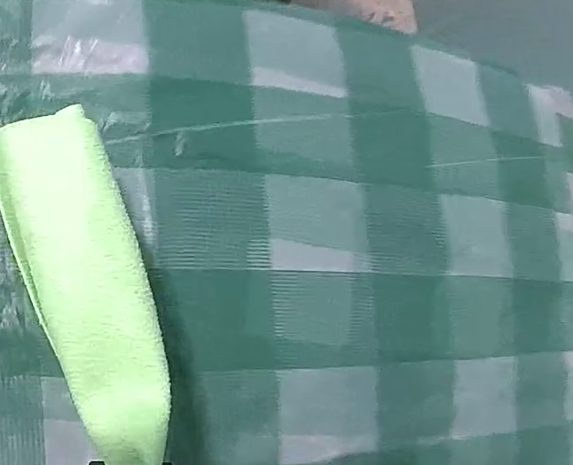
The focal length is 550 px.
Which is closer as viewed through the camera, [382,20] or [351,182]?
[351,182]

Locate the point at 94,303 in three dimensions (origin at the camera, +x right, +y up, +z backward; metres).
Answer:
(-0.037, -0.013, -0.100)

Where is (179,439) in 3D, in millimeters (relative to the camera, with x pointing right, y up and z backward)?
(-29, -59, -146)

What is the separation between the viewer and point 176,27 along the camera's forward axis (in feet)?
0.558

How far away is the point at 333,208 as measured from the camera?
0.588 ft

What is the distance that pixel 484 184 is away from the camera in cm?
21.0

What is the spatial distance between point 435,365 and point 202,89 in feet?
0.397

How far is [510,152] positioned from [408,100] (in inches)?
2.17

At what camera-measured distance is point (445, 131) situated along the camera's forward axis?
0.207 m

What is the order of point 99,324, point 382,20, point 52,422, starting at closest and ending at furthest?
point 99,324 → point 52,422 → point 382,20

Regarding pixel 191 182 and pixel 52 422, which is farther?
pixel 191 182

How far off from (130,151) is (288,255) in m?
0.057

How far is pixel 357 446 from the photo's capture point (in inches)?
6.61

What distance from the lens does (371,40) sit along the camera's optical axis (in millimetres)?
201

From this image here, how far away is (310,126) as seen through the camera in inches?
7.16

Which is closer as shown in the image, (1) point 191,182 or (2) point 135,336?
(2) point 135,336

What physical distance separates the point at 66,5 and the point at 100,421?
0.133 m

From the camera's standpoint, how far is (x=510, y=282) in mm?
207

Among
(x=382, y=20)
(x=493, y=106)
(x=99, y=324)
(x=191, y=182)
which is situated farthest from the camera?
(x=382, y=20)

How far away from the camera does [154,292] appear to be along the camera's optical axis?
0.151 metres

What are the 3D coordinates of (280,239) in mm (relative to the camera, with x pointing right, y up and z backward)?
(-2, -2, -170)

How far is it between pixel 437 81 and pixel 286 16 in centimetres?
6.6

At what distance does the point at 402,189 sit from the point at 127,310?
0.396ft
